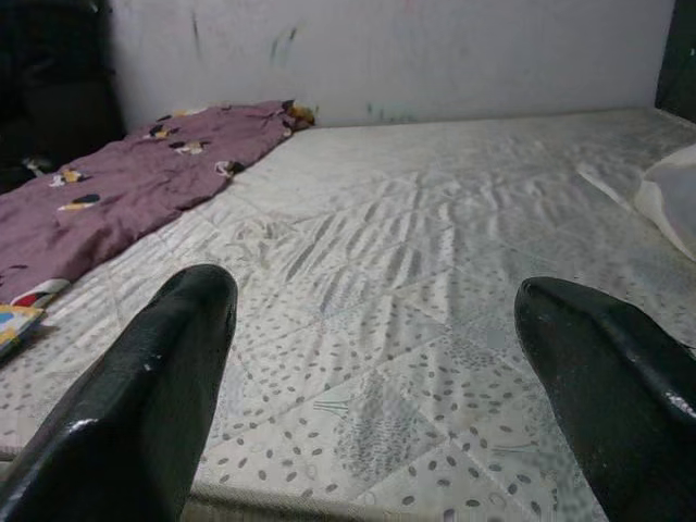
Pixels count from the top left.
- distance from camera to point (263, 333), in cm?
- 47.8 cm.
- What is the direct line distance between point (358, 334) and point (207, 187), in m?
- 0.647 m.
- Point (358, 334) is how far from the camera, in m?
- 0.459 m.
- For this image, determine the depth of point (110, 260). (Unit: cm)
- 69.9 cm.
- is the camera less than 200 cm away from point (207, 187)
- Yes.
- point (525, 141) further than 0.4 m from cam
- Yes.
